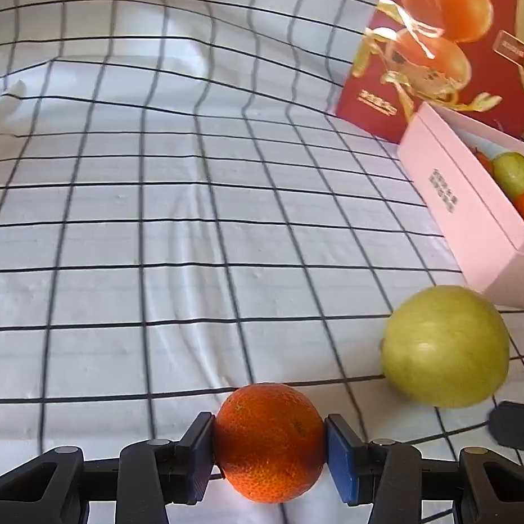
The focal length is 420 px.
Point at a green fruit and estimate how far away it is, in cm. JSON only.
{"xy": [445, 345], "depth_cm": 17.1}
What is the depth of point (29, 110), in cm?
27.4
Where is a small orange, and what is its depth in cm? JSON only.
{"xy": [269, 441], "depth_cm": 12.4}
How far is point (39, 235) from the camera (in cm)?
21.6
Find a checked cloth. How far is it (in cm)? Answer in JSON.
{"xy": [86, 244], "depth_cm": 22.1}
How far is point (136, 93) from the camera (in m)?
0.308
